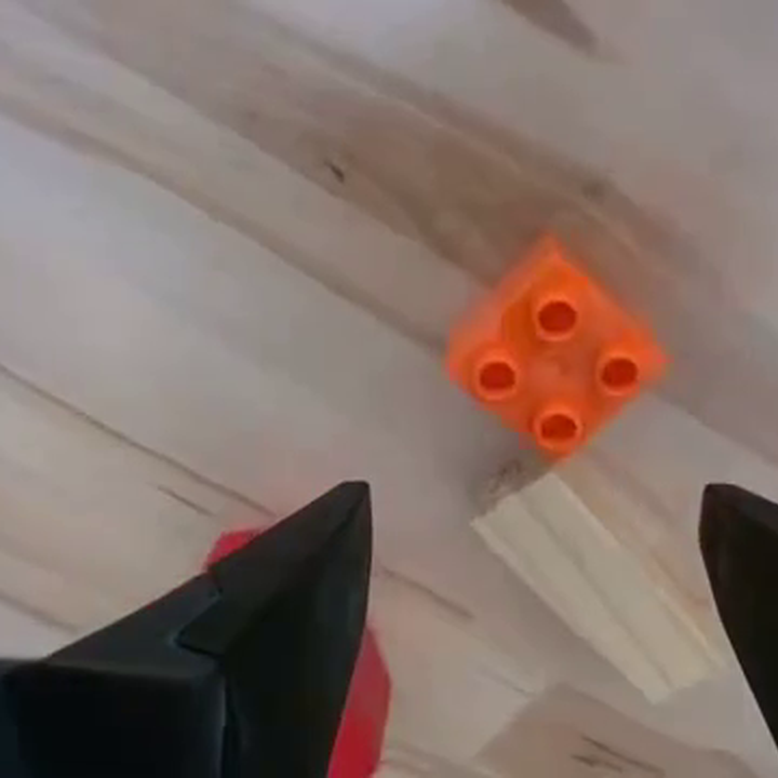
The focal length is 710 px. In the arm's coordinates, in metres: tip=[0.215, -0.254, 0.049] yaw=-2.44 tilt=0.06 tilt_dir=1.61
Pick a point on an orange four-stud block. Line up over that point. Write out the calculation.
Orange four-stud block: at (556, 344)
Going straight down, the gripper lands at: (540, 419)
Offset right in the picture ≈ 0.002 m
Offset up in the picture ≈ 0.015 m
Picture right, in the arm's axes = (cos(yaw), sin(yaw)) = (cos(-2.44), sin(-2.44)) = (-0.764, -0.645)
Picture up, in the arm's axes = (-sin(yaw), cos(yaw)) = (0.645, -0.764)
Move = offset right × picture right + offset up × picture up = 0.002 × (-0.764, -0.645) + 0.015 × (0.645, -0.764) = (0.008, -0.013) m
Target = tip + move = (0.215, -0.254) + (0.008, -0.013) = (0.223, -0.267) m
Length of the move = √(0.008² + (-0.013)²) = 0.015 m
Lined up already (within 0.02 m)? 0.015 < 0.02, so yes
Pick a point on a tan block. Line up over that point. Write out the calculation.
Tan block: at (597, 573)
Going straight down, the gripper lands at: (540, 419)
Offset right in the picture ≈ 0.015 m
Offset up in the picture ≈ -0.046 m
Picture right, in the arm's axes = (cos(yaw), sin(yaw)) = (cos(-2.44), sin(-2.44)) = (-0.764, -0.645)
Picture up, in the arm's axes = (-sin(yaw), cos(yaw)) = (0.645, -0.764)
Move = offset right × picture right + offset up × picture up = 0.015 × (-0.764, -0.645) + (-0.046) × (0.645, -0.764) = (-0.041, 0.025) m
Target = tip + move = (0.215, -0.254) + (-0.041, 0.025) = (0.174, -0.229) m
Length of the move = √((-0.041)² + 0.025²) = 0.048 m
Lined up already (within 0.02 m)? 0.048 ≥ 0.02, so no
